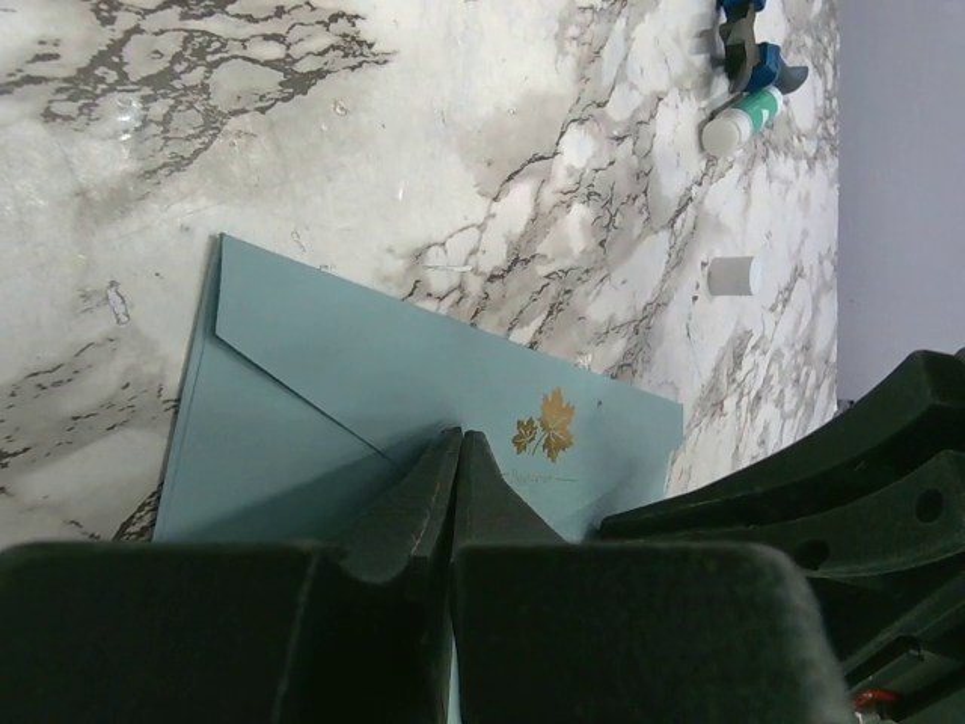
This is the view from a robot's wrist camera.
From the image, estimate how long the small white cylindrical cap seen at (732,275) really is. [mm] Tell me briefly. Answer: around 27 millimeters
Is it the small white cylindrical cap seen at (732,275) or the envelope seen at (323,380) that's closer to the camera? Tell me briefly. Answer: Closer: the envelope
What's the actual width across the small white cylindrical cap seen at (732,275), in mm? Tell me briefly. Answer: Just about 19 millimeters.
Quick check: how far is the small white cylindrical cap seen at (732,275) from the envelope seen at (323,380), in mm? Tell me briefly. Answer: roughly 238 millimeters
